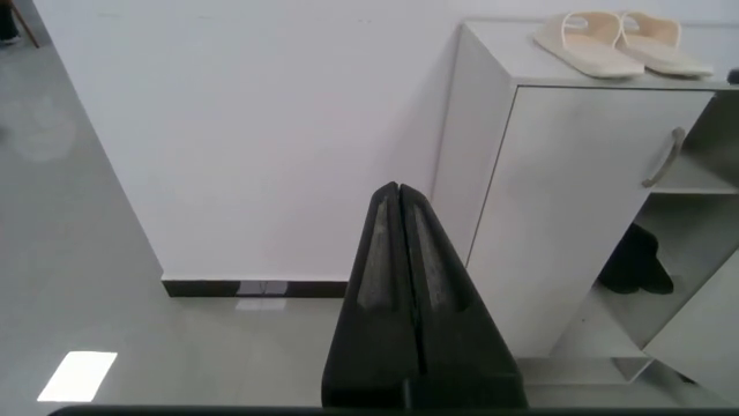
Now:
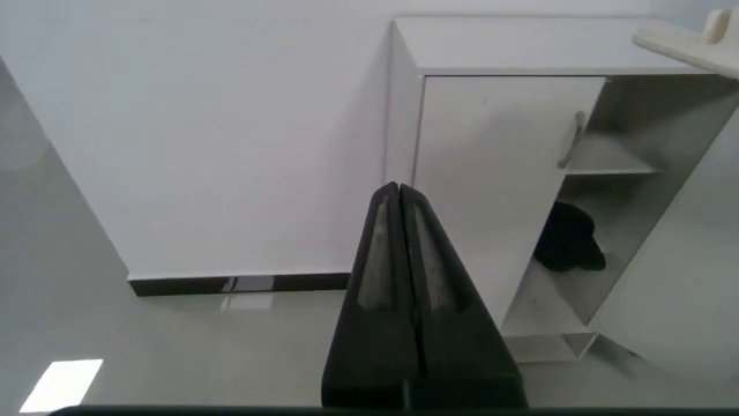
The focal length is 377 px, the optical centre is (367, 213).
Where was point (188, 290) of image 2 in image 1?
[221, 293]
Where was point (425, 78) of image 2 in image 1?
[517, 88]
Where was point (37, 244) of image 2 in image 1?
[68, 238]
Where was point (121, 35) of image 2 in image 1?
[178, 29]
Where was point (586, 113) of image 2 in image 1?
[684, 130]
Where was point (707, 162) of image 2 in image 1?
out of view
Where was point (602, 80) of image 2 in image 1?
[710, 95]
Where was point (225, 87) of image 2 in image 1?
[280, 87]
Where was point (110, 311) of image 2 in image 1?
[141, 311]
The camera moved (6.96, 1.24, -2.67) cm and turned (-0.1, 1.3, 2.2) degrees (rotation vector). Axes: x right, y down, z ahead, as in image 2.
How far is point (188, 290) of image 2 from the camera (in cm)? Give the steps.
Match in image 1: (221, 293)
Lens distortion: small
With the camera's turn undone = (221, 293) rotated by (0.1, -1.3, -2.2) degrees = (214, 299)
Shift in x = 214 - 188 = 26 px
Pixels from centre = 214 - 367 = -153 px
Depth = (focal length × move right - pixels from centre × move ahead) / shift = (377 × 6.96 - (-153) × (-2.67)) / 26 = (2623.92 - 408.51) / 26 = 2215.41 / 26 = 85.2 cm
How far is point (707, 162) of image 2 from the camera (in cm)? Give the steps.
Match in image 1: out of view, so can't triangulate
Depth ≈ 47.7 cm
